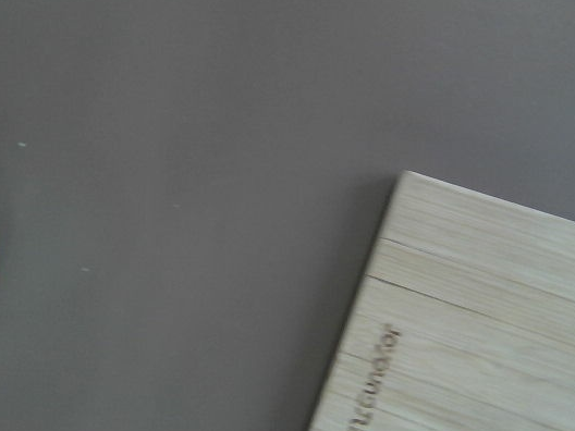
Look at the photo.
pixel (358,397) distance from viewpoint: 278 mm
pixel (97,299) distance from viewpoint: 319 mm
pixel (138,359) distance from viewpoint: 314 mm
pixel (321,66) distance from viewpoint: 310 mm
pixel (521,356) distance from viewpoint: 268 mm
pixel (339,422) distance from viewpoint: 279 mm
